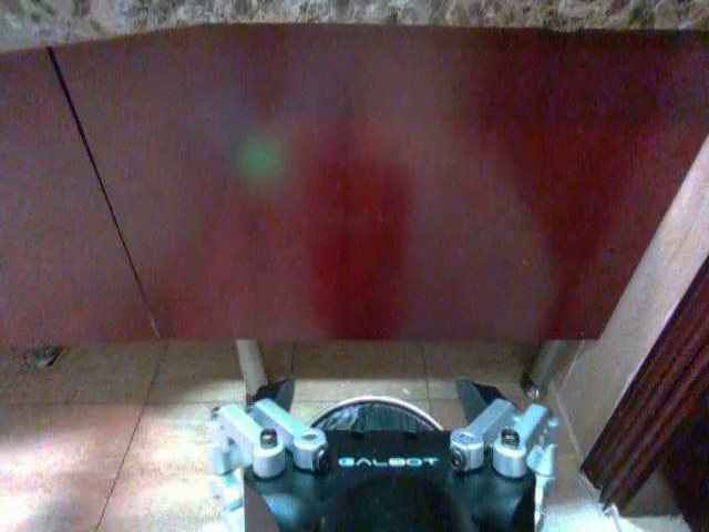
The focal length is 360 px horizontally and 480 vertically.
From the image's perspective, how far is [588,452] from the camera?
0.663 metres

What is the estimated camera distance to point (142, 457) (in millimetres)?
689

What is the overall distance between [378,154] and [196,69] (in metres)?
0.216

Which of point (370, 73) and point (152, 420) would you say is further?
point (152, 420)

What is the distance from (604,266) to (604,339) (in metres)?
0.136

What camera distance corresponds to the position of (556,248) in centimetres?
52.5

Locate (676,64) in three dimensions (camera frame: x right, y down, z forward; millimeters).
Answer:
(358, -176, 400)

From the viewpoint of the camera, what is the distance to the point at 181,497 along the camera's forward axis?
0.652 meters

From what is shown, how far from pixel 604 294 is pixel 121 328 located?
776 millimetres

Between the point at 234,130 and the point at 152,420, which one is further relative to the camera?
the point at 152,420

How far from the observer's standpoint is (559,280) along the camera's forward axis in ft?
1.818

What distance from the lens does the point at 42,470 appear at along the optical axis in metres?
0.662

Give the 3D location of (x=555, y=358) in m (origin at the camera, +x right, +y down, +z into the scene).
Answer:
(0.401, 0.128, 0.723)

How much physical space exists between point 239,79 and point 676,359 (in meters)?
0.631

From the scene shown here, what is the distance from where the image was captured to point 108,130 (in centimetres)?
42.0

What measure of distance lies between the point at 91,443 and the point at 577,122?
91.3 centimetres

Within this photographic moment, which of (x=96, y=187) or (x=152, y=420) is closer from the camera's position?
(x=96, y=187)

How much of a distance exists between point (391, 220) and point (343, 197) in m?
0.070

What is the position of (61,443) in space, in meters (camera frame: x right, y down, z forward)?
(-0.572, 0.246, 0.694)

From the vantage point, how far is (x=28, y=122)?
1.349 feet

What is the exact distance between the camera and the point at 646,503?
626 mm
